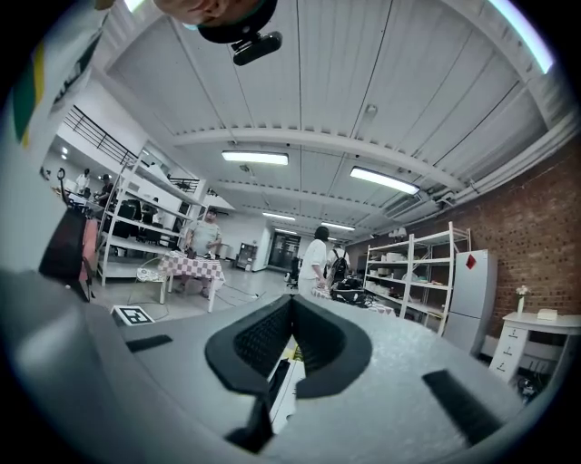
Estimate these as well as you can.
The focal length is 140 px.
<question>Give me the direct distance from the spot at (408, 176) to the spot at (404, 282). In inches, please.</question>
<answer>About 82.2 inches.</answer>
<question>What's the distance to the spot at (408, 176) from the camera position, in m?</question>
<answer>About 1.976 metres.</answer>
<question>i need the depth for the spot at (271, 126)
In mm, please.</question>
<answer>About 1767 millimetres.</answer>
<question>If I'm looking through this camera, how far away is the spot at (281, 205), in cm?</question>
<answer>About 484.5 centimetres.</answer>
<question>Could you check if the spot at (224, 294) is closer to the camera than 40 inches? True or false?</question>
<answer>False.</answer>
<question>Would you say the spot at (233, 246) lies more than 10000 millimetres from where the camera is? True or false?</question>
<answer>False.</answer>
